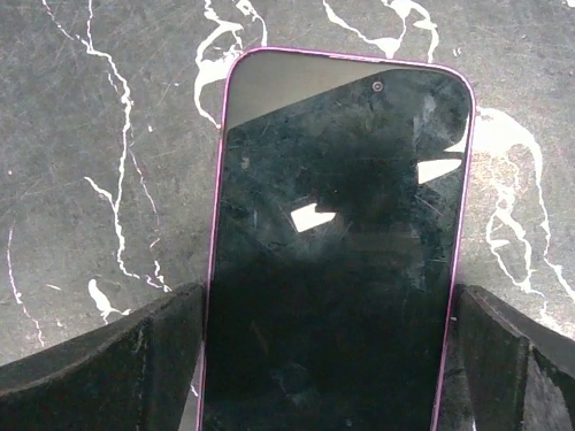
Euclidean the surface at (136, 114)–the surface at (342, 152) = 0.06 meters
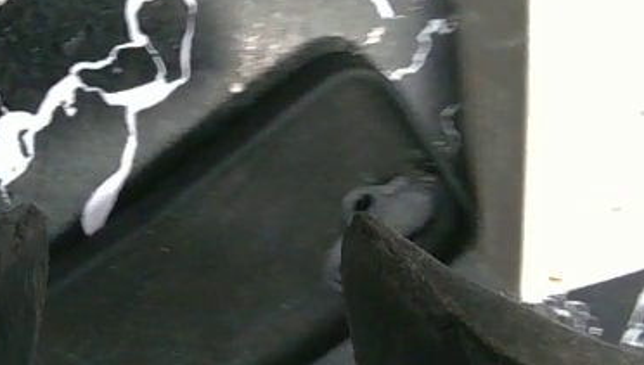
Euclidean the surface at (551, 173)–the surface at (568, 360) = 0.11 meters
